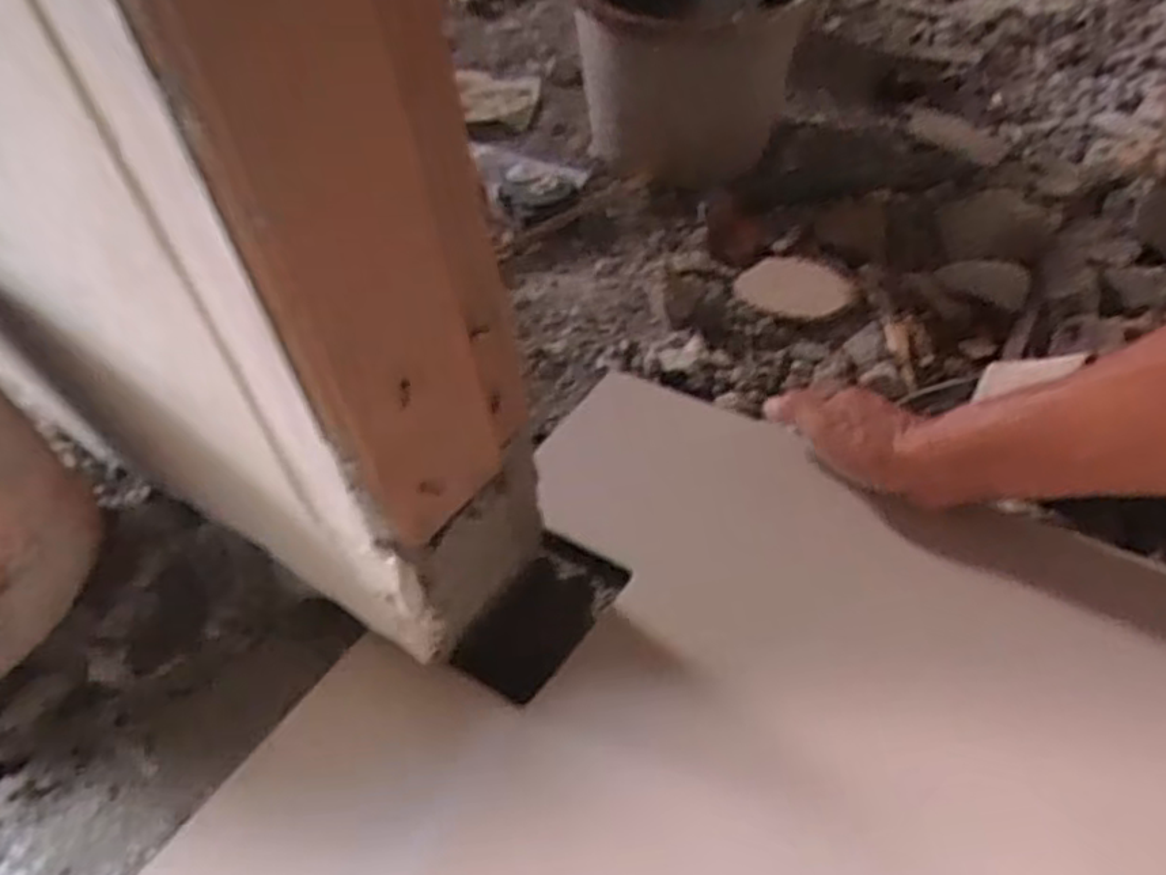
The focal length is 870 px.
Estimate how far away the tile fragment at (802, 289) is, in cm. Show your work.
Edge pixels: (736, 278), (857, 299)
True span ≈ 11.0 cm
Span in the image = sqrt((857 - 736)^2 + (299 - 278)^2) = 123 px
Distance = focal length * true span / span in the image = 870 * 11.0 / 123 = 77.8 cm
